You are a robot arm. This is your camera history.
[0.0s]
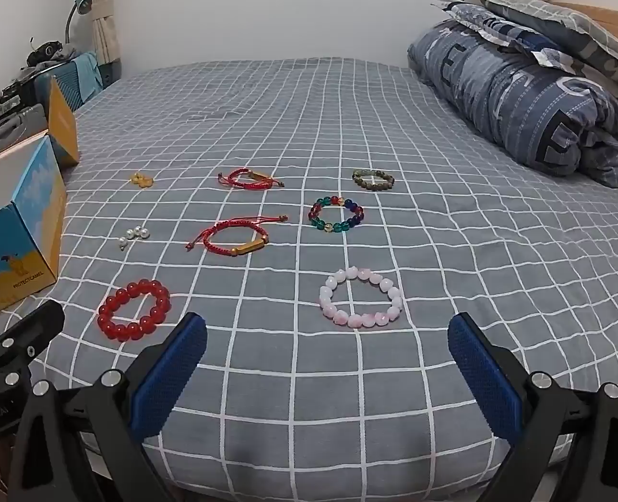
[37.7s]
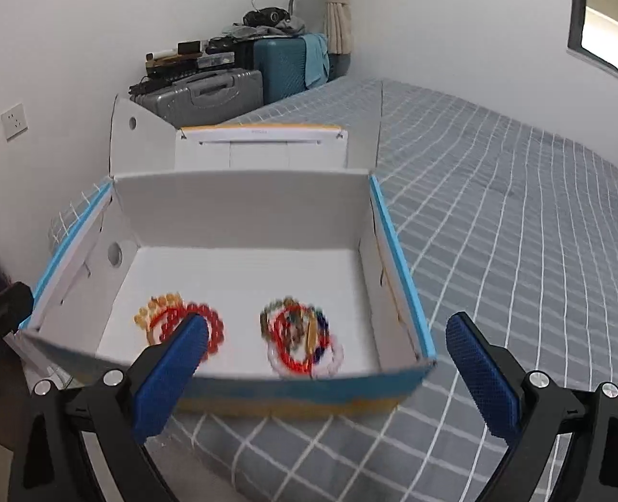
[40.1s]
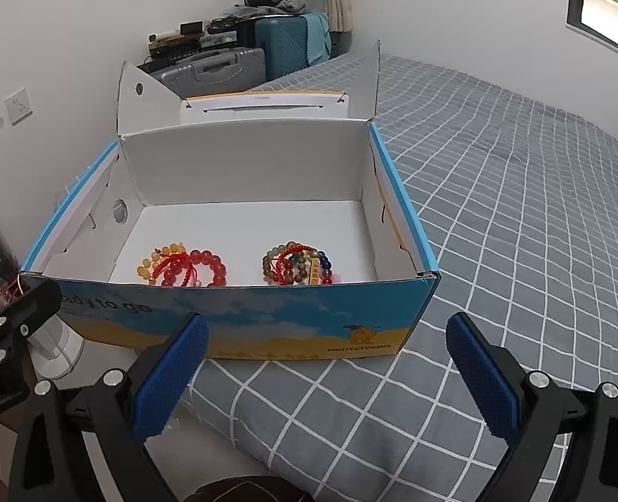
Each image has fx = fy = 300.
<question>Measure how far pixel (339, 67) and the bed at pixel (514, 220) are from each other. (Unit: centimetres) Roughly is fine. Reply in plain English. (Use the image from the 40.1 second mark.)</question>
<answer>The distance is about 95 cm.</answer>
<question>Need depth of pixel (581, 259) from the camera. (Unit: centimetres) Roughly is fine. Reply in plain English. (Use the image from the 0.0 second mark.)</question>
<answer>Roughly 27 cm from the viewpoint.</answer>
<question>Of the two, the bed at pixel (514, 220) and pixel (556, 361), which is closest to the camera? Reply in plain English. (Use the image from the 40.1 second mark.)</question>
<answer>Pixel (556, 361) is in front.</answer>
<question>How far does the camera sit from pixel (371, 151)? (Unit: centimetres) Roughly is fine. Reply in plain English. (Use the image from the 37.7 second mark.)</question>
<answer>It's roughly 35 cm from the lens.</answer>
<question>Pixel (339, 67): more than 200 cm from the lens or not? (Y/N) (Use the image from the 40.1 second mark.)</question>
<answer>N</answer>
